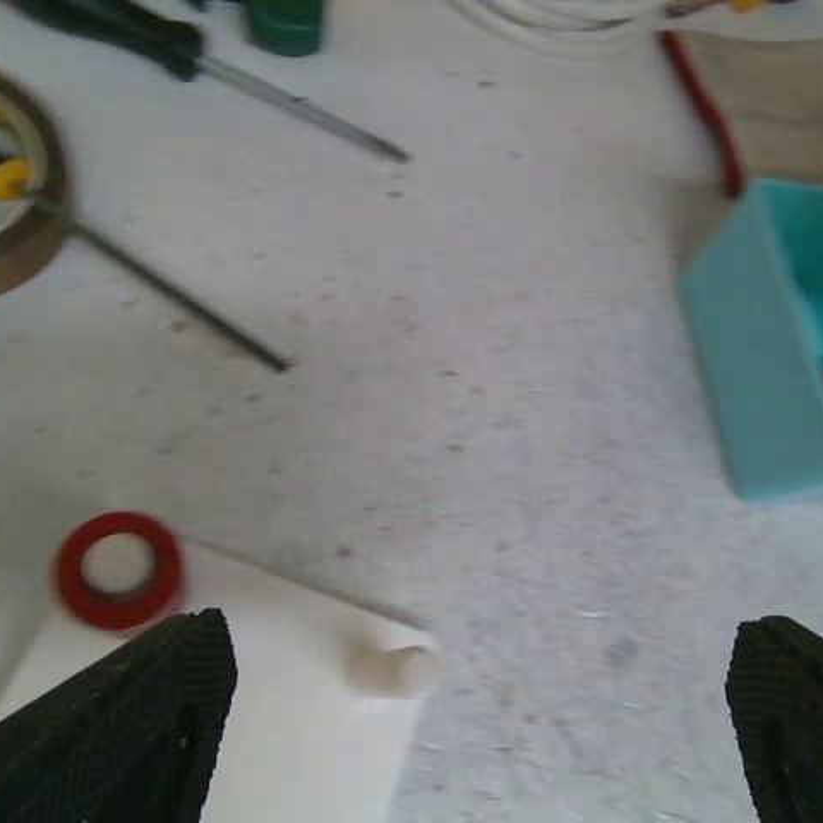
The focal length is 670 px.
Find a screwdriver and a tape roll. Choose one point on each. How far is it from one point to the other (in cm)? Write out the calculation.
Screwdriver: at (174, 43), depth ≈ 28.6 cm
Tape roll: at (117, 612), depth ≈ 15.9 cm
Difference in the image plane ≈ 21.4 cm
Depth difference = 28.6 - 15.9 = 12.7 cm
Straight-line distance = √(difference in the image plane² + depth difference²) = √(21.4² + 12.7²) = 24.9 cm
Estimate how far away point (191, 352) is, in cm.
25.9
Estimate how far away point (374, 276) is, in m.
0.302
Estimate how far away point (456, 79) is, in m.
0.364
